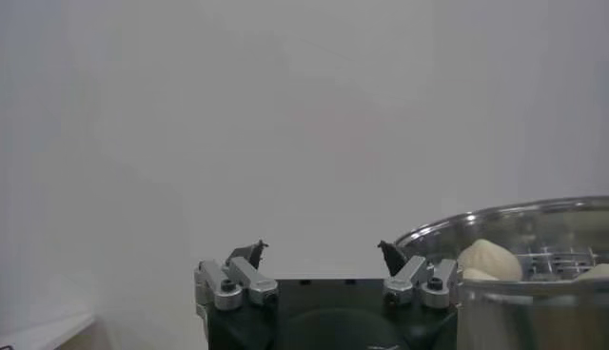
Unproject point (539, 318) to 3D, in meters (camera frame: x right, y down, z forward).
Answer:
(0.156, 0.095, 0.207)

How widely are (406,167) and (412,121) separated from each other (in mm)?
103

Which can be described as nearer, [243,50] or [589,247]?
[589,247]

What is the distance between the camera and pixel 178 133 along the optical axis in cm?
66.6

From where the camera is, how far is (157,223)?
2.209 ft

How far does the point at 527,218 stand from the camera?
0.421 metres

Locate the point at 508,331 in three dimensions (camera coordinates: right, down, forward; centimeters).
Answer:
(14.3, 11.0, 21.9)

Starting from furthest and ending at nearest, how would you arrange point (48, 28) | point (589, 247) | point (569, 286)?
point (48, 28) → point (589, 247) → point (569, 286)

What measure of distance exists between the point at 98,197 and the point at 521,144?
3.061 feet

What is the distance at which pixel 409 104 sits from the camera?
0.683m

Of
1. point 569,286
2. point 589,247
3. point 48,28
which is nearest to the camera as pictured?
point 569,286

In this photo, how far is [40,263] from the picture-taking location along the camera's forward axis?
0.664 meters

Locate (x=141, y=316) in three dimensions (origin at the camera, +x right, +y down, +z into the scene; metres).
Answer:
(-0.362, 0.307, 0.682)

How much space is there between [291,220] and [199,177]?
0.219 meters

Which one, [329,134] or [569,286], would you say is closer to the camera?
[569,286]

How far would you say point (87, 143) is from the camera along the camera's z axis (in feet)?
2.153

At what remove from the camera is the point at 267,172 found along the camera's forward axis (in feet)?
2.225

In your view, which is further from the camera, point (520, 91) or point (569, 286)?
point (520, 91)

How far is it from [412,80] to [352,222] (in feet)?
1.103

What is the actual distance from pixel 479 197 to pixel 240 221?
1.737 ft

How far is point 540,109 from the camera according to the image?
692 mm

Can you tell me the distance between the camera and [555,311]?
0.202 metres

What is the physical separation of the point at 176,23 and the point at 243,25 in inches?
5.48
